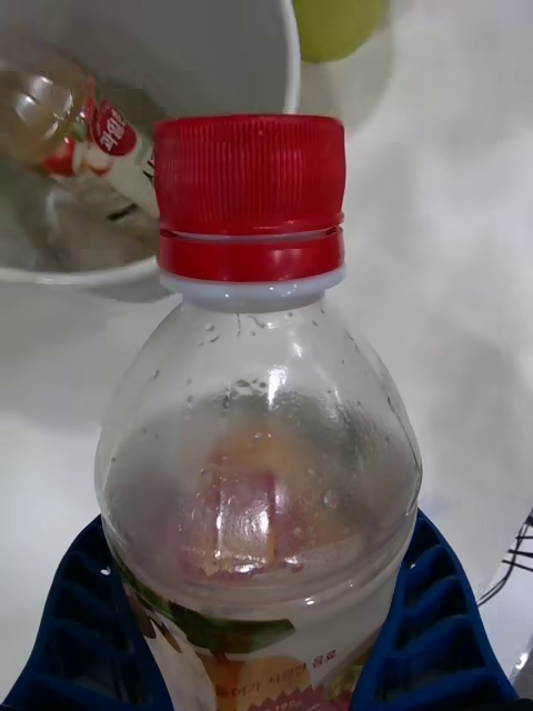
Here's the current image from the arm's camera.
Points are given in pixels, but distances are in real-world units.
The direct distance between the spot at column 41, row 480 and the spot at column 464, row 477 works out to 41.0 cm.
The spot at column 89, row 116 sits 25.5 cm from the camera.
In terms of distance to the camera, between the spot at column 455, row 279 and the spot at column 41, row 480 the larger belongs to the spot at column 455, row 279.
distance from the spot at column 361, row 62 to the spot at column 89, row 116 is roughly 31.4 cm
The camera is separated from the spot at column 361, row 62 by 43.9 cm.
